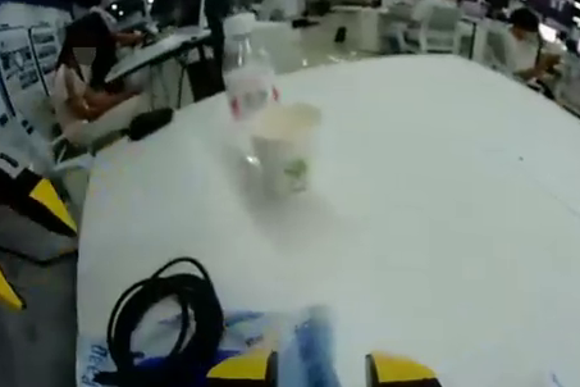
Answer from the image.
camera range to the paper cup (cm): 21.9
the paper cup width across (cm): 5.2
